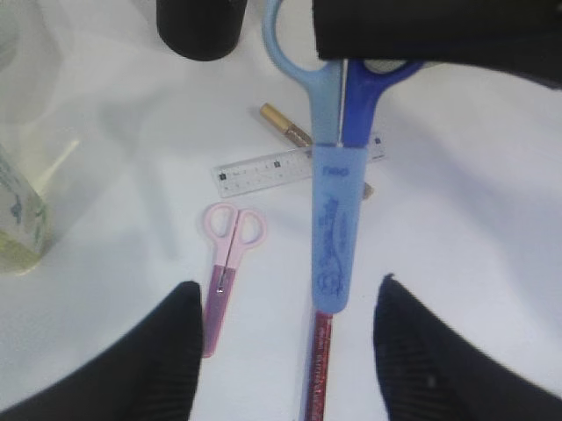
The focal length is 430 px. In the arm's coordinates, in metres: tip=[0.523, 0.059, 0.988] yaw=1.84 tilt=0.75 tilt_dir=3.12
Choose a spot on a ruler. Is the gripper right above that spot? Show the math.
Ruler: pixel (268, 171)
Going straight down, the gripper lands at: (207, 334)
Gap right in the image ~ 0.043 m
Gap up in the image ~ 0.137 m
Image right, in the arm's axes = (cos(yaw), sin(yaw)) = (cos(1.84), sin(1.84)) = (-0.266, 0.964)
Image up, in the arm's axes = (-sin(yaw), cos(yaw)) = (-0.964, -0.266)
Move = gap right * image right + gap up * image up = 0.043 * (-0.266, 0.964) + 0.137 * (-0.964, -0.266) = (-0.144, 0.005) m
Target = tip + move = (0.523, 0.059) + (-0.144, 0.005) = (0.379, 0.064) m
Length of the move = sqrt((-0.144)**2 + 0.005**2) = 0.144 m
Lined up (within 0.02 m)? 0.144 >= 0.02, so no
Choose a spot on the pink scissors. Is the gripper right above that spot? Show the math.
Pink scissors: pixel (231, 245)
Going straight down, the gripper lands at: (207, 334)
Gap right in the image ~ 0.014 m
Gap up in the image ~ 0.069 m
Image right, in the arm's axes = (cos(yaw), sin(yaw)) = (cos(1.84), sin(1.84)) = (-0.266, 0.964)
Image up, in the arm's axes = (-sin(yaw), cos(yaw)) = (-0.964, -0.266)
Move = gap right * image right + gap up * image up = 0.014 * (-0.266, 0.964) + 0.069 * (-0.964, -0.266) = (-0.070, -0.005) m
Target = tip + move = (0.523, 0.059) + (-0.070, -0.005) = (0.453, 0.054) m
Length of the move = sqrt((-0.070)**2 + (-0.005)**2) = 0.070 m
Lined up (within 0.02 m)? 0.070 >= 0.02, so no
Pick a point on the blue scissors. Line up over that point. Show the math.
Blue scissors: pixel (338, 167)
Going straight down, the gripper lands at: (207, 334)
Gap right in the image ~ 0.020 m
Gap up in the image ~ 0.050 m
Image right, in the arm's axes = (cos(yaw), sin(yaw)) = (cos(1.84), sin(1.84)) = (-0.266, 0.964)
Image up, in the arm's axes = (-sin(yaw), cos(yaw)) = (-0.964, -0.266)
Move = gap right * image right + gap up * image up = 0.020 * (-0.266, 0.964) + 0.050 * (-0.964, -0.266) = (-0.054, 0.006) m
Target = tip + move = (0.523, 0.059) + (-0.054, 0.006) = (0.469, 0.065) m
Length of the move = sqrt((-0.054)**2 + 0.006**2) = 0.054 m
Already lined up (within 0.02 m)? 0.054 >= 0.02, so no
